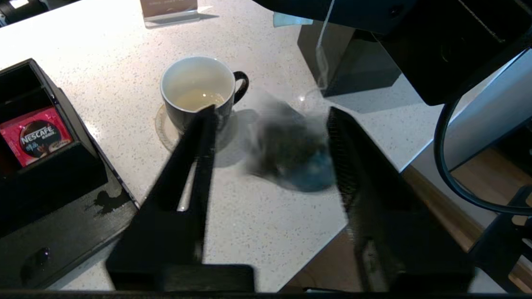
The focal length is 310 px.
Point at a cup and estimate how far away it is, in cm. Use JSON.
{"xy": [198, 79], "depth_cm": 40.4}
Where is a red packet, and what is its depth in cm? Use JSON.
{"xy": [35, 133], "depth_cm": 36.7}
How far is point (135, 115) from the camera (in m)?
0.462
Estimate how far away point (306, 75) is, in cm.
52.8
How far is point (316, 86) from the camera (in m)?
0.517
